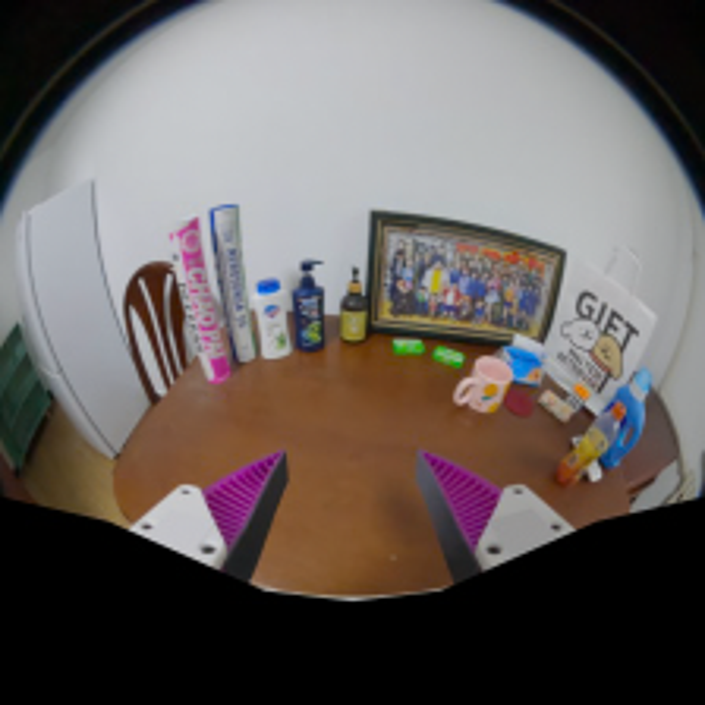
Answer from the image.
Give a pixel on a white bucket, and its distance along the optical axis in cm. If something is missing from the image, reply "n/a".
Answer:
n/a
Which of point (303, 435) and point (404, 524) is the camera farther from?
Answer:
point (303, 435)
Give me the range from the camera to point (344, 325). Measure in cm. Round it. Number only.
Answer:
74
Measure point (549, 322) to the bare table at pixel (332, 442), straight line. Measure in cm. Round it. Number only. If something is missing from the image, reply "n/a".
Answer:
76
